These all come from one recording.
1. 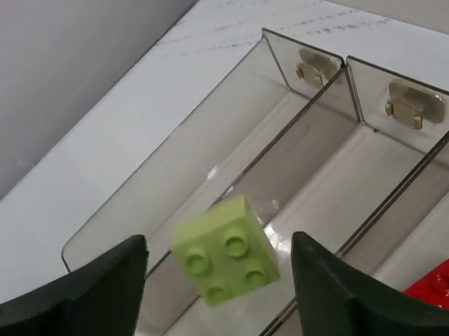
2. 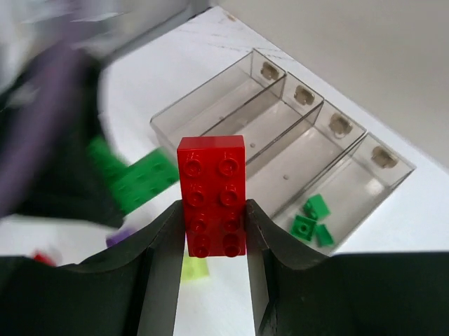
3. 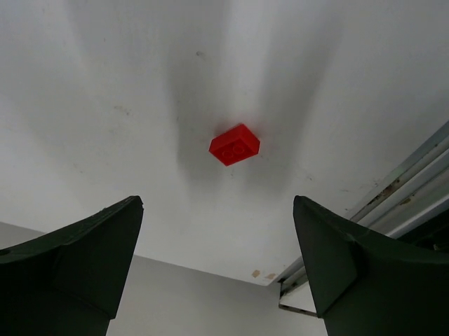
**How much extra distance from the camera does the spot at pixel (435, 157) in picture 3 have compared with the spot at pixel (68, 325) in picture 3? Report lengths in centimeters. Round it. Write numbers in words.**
Six centimetres

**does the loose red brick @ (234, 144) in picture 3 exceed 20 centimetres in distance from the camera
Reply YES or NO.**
NO

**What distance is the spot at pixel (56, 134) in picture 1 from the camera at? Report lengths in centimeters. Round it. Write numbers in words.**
Fifty-seven centimetres

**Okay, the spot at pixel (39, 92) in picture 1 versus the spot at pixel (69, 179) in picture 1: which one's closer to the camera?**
The spot at pixel (69, 179) in picture 1

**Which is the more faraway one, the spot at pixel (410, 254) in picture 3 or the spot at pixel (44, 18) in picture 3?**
The spot at pixel (44, 18) in picture 3

